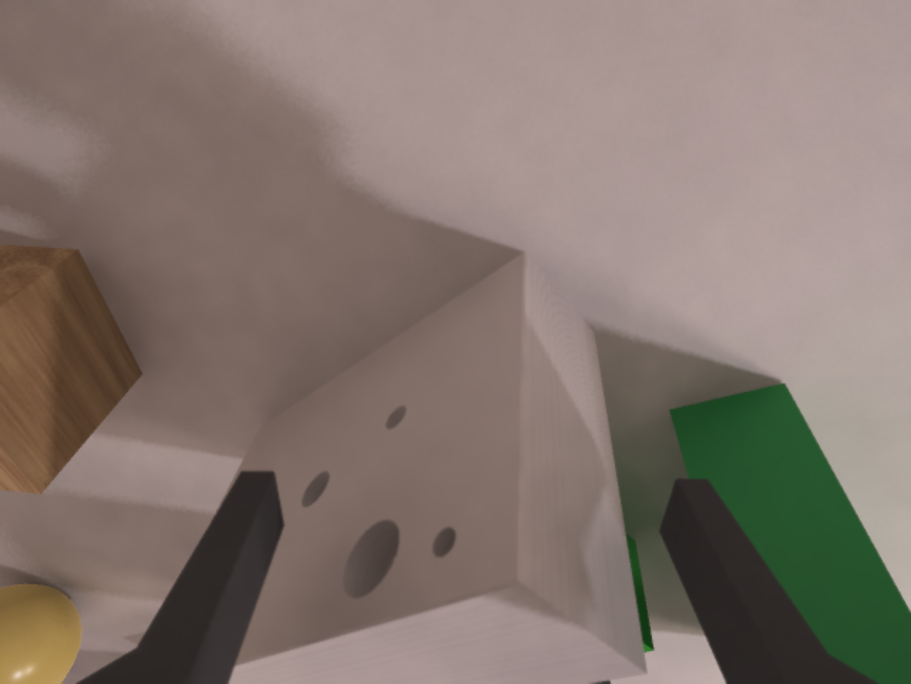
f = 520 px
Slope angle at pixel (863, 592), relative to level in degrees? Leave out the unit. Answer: 90
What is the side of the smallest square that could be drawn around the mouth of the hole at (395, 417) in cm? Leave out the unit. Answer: 0.7
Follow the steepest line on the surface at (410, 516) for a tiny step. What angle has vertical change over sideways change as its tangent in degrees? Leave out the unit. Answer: 90
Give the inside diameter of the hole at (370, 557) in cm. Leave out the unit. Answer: 1.4
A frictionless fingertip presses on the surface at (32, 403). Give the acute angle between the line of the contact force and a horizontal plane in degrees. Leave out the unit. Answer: 0
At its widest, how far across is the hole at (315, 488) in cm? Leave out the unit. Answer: 1.0
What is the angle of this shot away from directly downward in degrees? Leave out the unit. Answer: 40
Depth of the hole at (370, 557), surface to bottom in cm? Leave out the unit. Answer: 0.9
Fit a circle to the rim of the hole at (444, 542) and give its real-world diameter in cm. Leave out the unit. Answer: 0.5
